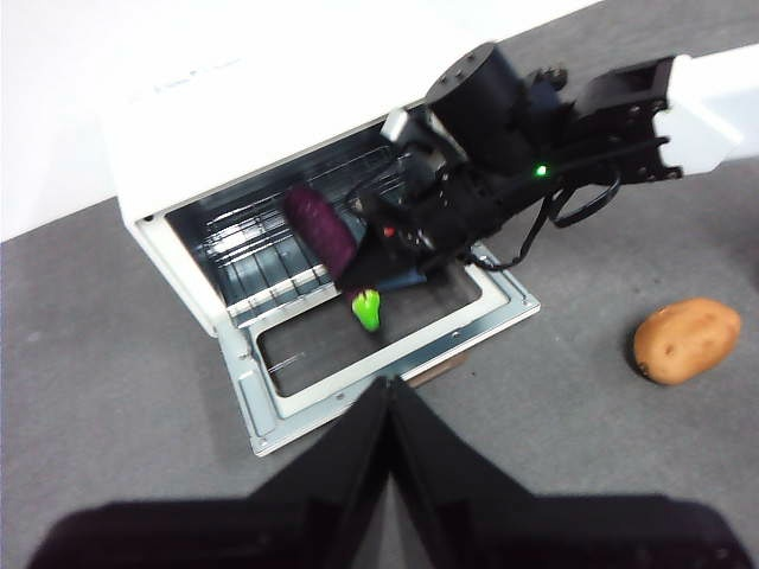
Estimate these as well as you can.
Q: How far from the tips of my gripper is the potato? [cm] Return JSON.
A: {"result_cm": 41.1}
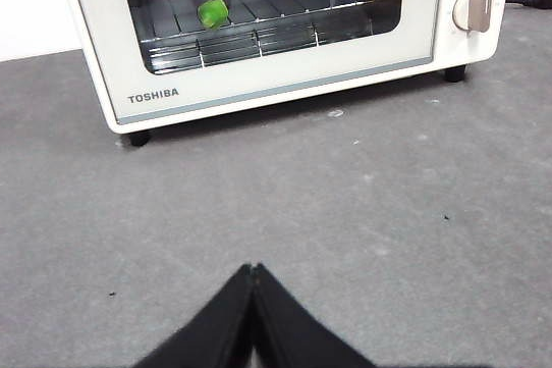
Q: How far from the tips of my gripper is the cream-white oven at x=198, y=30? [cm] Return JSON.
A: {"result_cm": 29.8}
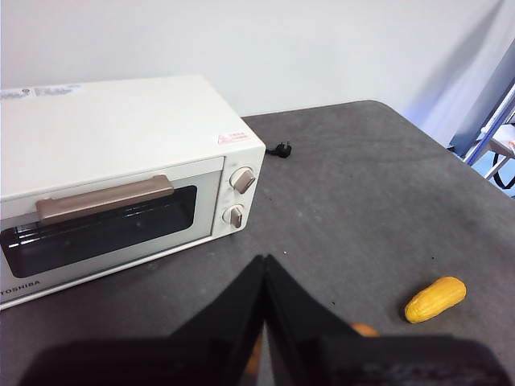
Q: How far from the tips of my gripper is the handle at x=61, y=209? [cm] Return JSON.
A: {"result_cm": 31.1}
